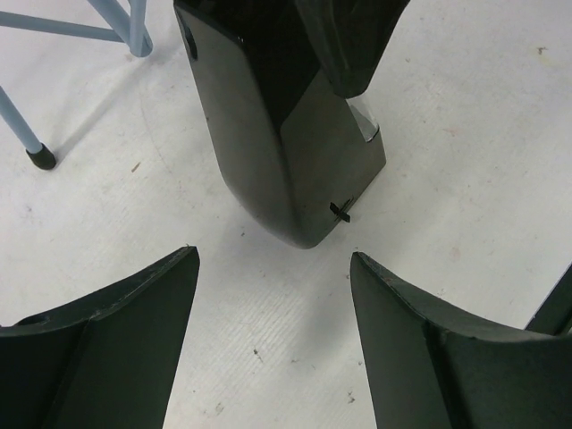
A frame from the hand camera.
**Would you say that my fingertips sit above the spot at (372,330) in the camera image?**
Yes.

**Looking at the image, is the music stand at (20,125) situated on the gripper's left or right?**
left

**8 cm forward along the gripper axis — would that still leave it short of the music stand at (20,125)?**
Yes.

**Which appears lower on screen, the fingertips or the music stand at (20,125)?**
The fingertips.

